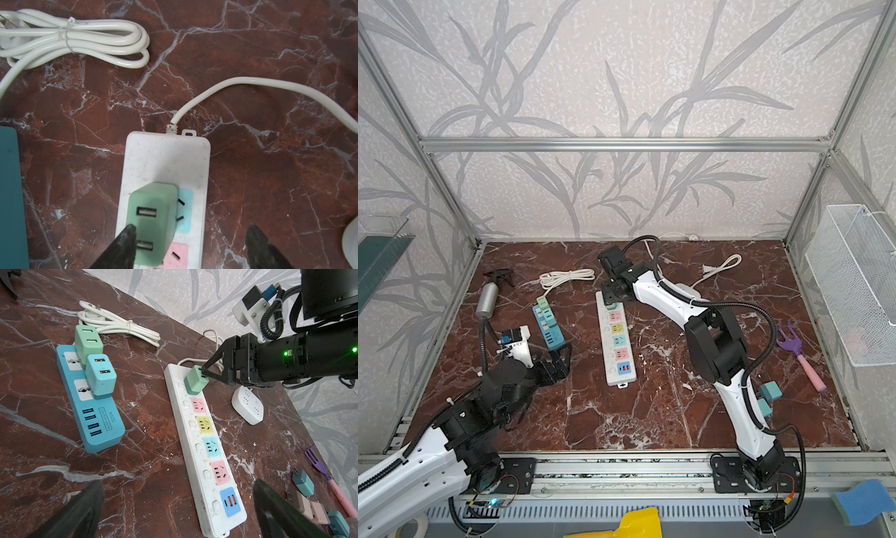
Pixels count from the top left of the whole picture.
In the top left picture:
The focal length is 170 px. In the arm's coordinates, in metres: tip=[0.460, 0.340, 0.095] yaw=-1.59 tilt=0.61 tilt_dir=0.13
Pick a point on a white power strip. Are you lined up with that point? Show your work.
White power strip: pixel (163, 157)
Where the gripper would land, going straight down: (193, 207)
Gap right in the picture ~ -0.027 m
Gap up in the picture ~ 0.040 m
Picture right, in the arm's axes = (cos(yaw), sin(yaw)) = (cos(-1.59), sin(-1.59)) = (-0.019, -1.000)
Picture up, in the arm's axes = (-sin(yaw), cos(yaw)) = (1.000, -0.019)
Move = gap right * picture right + gap up * picture up = -0.027 * (-0.019, -1.000) + 0.040 * (1.000, -0.019) = (0.041, 0.026) m
New position = tip + move = (0.460, 0.340) + (0.041, 0.026) = (0.501, 0.366) m
Length of the move = sqrt(0.041**2 + 0.026**2) = 0.049 m
Lined up (within 0.02 m)? 0.049 >= 0.02, so no
